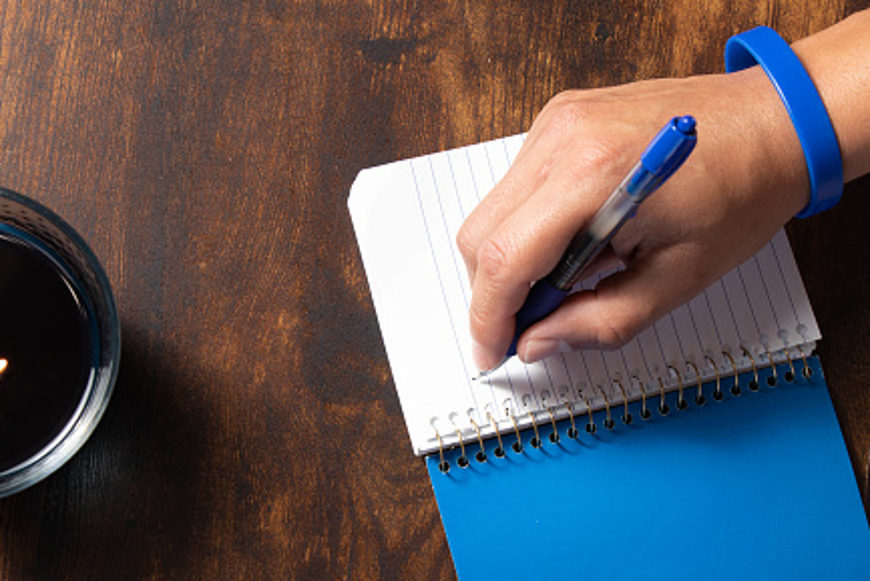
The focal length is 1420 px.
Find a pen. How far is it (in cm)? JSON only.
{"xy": [605, 224], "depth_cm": 47.1}
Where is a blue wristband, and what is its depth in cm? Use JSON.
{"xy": [796, 109], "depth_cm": 50.5}
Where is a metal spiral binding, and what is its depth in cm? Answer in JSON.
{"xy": [625, 393], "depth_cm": 54.7}
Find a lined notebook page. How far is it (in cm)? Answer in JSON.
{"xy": [565, 380], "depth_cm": 54.6}
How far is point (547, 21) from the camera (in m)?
0.559
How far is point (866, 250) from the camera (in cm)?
56.4
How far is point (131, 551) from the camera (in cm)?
53.1
